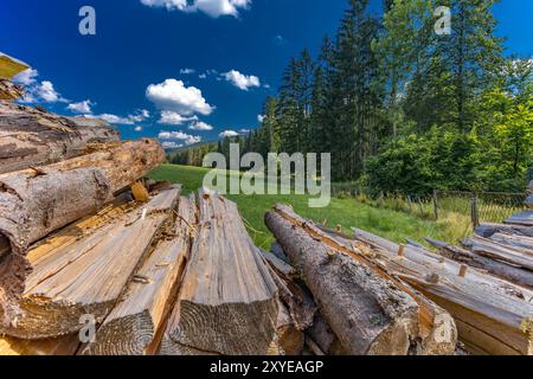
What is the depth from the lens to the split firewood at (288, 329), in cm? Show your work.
Edges: (282, 302), (282, 353)
Physical span across the view ≈ 35.0 cm
Apparent span = 353 − 302 = 51 px
Focal length ≈ 250 px
Depth = focal length × physical span ÷ apparent span = 250 × 35.0 ÷ 51 = 171.6 cm
